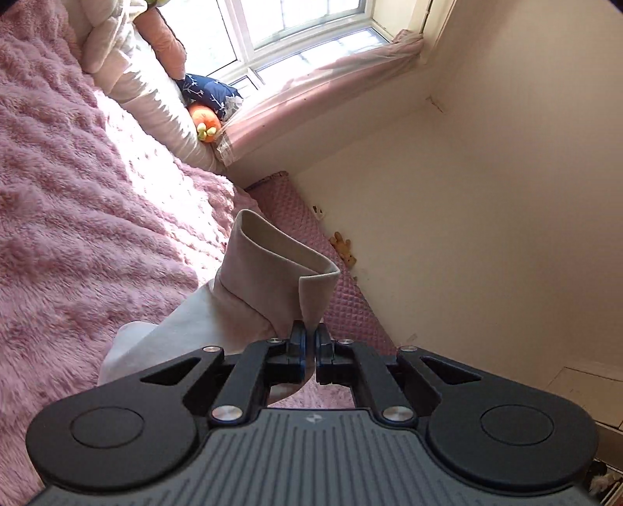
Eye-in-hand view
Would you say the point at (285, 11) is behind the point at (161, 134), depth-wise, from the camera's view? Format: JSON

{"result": true}

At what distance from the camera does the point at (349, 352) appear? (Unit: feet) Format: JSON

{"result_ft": 0.3}

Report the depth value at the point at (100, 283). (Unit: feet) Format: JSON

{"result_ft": 1.1}

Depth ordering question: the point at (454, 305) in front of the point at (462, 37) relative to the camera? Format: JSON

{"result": false}

